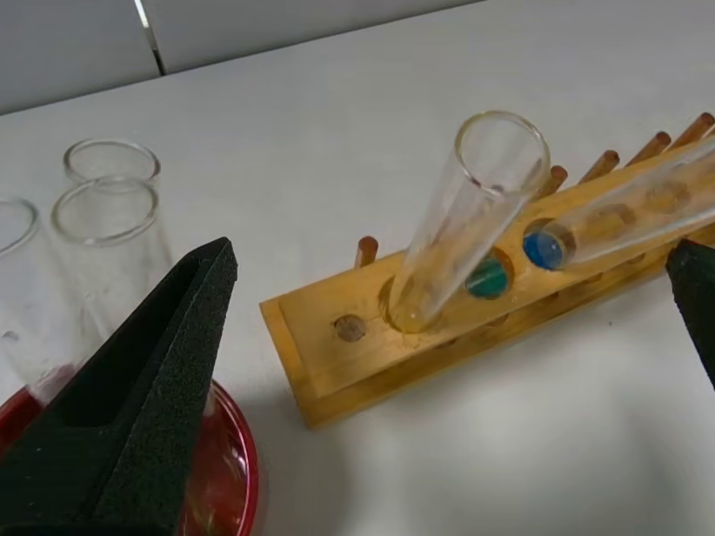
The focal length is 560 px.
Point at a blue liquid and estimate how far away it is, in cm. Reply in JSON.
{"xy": [544, 251], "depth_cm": 20.7}
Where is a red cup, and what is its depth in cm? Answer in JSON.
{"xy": [223, 465], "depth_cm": 18.1}
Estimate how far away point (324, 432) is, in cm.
25.5
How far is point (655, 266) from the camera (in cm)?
30.1
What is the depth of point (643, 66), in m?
0.373
